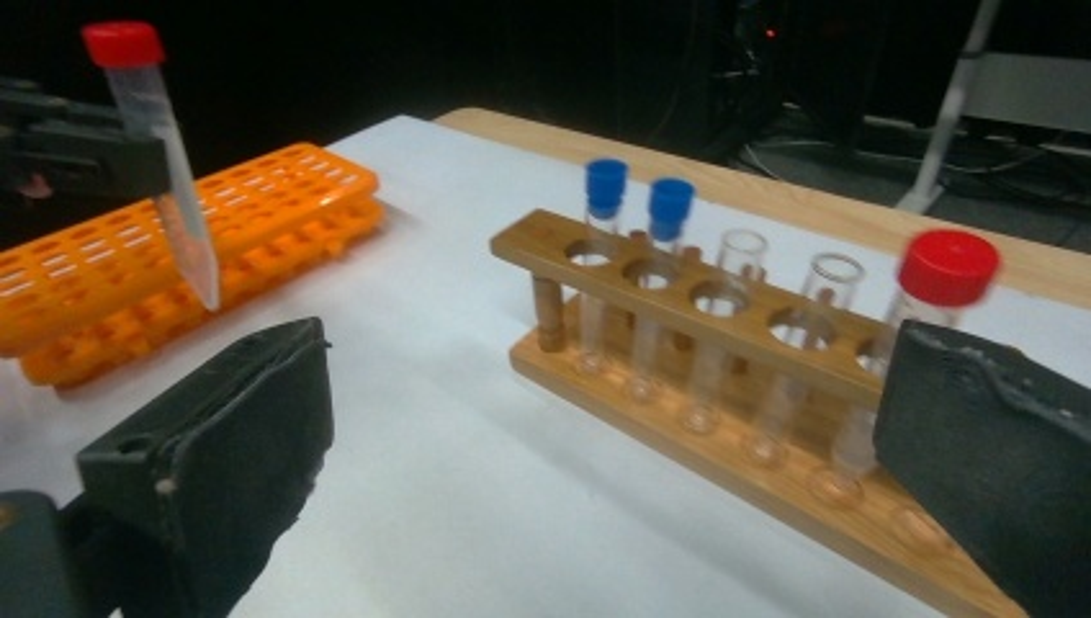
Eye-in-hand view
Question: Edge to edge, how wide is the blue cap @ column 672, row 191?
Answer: About 1.5 cm.

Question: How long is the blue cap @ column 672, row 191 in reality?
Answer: About 2.3 cm.

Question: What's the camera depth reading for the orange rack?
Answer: About 31.9 cm.

